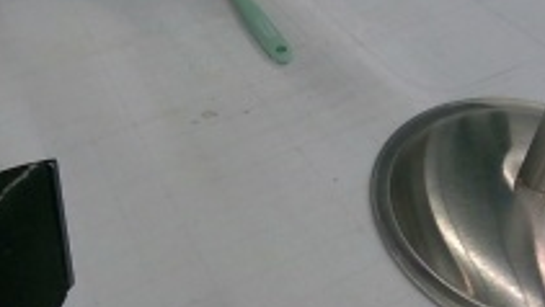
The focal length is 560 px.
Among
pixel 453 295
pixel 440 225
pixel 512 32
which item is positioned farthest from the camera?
pixel 512 32

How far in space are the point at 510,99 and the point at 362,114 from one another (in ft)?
0.28

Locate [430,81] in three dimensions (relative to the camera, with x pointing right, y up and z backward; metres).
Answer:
(0.093, 0.043, -0.331)

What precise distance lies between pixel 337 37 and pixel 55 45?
184 mm

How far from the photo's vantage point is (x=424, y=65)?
1.115ft

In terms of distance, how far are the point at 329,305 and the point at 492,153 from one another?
0.392 ft

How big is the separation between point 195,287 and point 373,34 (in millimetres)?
208

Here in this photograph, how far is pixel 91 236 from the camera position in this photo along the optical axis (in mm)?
260

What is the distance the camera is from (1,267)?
7.2 centimetres

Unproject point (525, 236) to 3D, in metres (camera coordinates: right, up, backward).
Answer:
(0.112, -0.036, -0.247)

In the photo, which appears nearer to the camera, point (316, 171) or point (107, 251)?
point (107, 251)

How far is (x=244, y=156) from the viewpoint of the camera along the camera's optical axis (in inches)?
11.50

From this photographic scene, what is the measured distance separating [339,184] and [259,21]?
0.466 feet

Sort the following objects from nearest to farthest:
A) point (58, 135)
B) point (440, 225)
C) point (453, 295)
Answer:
1. point (453, 295)
2. point (440, 225)
3. point (58, 135)

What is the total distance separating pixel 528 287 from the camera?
0.23m

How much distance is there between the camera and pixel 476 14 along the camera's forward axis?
1.241 ft

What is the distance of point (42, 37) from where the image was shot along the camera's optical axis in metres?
0.37

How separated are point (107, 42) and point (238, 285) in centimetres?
20.3

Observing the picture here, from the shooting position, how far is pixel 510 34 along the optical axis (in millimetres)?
360

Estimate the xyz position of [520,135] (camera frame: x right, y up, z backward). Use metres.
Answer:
(0.129, 0.009, -0.292)

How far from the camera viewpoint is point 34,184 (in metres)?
0.08

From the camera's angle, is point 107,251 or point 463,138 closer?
point 107,251

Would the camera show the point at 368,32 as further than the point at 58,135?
Yes
